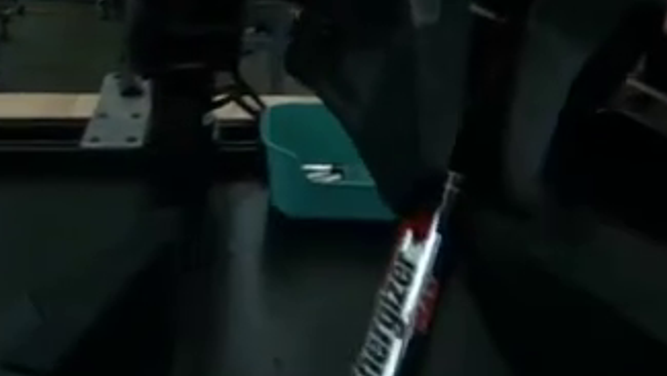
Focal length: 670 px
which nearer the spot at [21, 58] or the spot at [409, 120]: The spot at [409, 120]
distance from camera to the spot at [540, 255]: 9 cm
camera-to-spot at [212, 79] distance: 56 cm
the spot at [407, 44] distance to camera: 12 cm
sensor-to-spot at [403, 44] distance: 12 cm
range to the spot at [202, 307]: 40 cm
